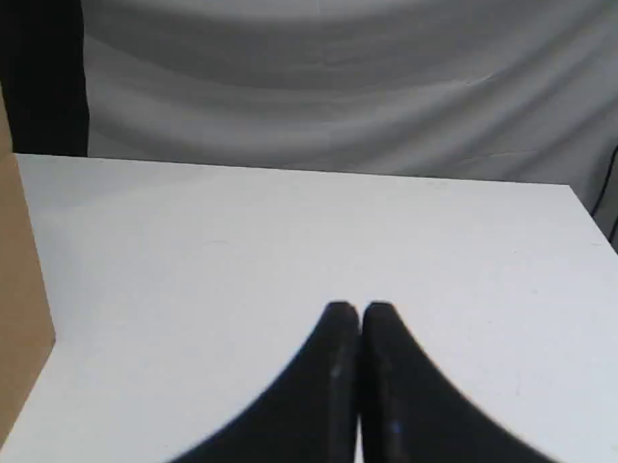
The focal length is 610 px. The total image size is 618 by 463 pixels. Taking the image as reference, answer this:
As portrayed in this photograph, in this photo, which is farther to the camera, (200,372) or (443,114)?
(443,114)

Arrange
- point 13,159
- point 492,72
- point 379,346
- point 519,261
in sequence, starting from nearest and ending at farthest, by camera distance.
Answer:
point 379,346, point 13,159, point 519,261, point 492,72

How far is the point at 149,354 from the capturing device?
17.19 inches

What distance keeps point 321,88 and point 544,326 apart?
81.0 cm

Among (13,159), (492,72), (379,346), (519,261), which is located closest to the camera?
(379,346)

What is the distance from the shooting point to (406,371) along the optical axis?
0.088m

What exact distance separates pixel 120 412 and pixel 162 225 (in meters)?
0.234

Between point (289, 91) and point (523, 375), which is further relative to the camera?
point (289, 91)

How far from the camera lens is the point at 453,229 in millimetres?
599

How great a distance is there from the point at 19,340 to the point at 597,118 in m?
1.174

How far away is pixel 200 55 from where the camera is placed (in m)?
1.178

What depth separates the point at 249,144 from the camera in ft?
4.160

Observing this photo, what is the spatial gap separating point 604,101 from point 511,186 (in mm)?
666

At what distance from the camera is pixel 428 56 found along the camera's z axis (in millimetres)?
1128

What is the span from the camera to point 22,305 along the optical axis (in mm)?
392

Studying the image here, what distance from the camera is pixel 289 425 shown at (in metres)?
0.074

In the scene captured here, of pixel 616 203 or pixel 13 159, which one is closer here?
pixel 13 159

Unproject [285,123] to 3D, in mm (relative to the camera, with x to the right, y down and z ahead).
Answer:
(-47, -217, 1233)

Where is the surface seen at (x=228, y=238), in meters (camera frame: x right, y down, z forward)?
(-0.073, 0.006, 0.575)

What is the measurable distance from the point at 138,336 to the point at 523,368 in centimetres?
27.2

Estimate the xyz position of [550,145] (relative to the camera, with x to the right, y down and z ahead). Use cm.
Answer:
(50.9, -18.2, 126.0)

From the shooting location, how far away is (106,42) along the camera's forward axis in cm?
122.1

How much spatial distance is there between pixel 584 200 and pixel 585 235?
0.825 meters
